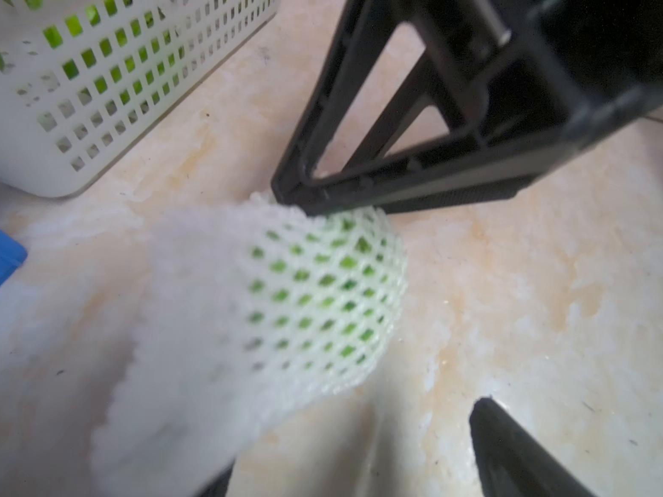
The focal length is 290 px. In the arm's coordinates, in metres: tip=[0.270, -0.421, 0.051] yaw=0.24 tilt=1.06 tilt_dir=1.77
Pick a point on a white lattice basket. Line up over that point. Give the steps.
White lattice basket: at (61, 75)
Going straight down, the gripper lands at: (348, 425)
Offset right in the picture ~ -0.134 m
Offset up in the picture ~ 0.123 m
Picture right, in the arm's axes = (cos(yaw), sin(yaw)) = (cos(0.24), sin(0.24)) = (0.971, 0.238)
Picture up, in the arm's axes = (-sin(yaw), cos(yaw)) = (-0.238, 0.971)
Move = offset right * picture right + offset up * picture up = -0.134 * (0.971, 0.238) + 0.123 * (-0.238, 0.971) = (-0.159, 0.088) m
Target = tip + move = (0.270, -0.421) + (-0.159, 0.088) = (0.111, -0.333) m
Length of the move = sqrt((-0.159)**2 + 0.088**2) = 0.182 m
Lined up before the move (within 0.02 m)? 0.182 >= 0.02, so no
